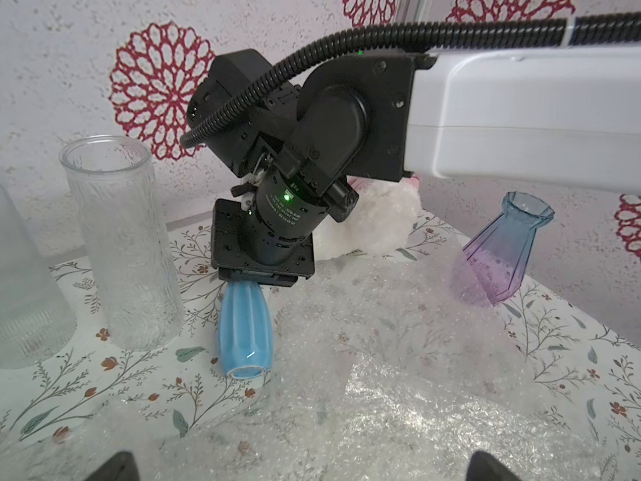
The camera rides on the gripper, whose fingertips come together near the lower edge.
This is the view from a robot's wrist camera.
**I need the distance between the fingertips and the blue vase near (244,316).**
25.4 cm

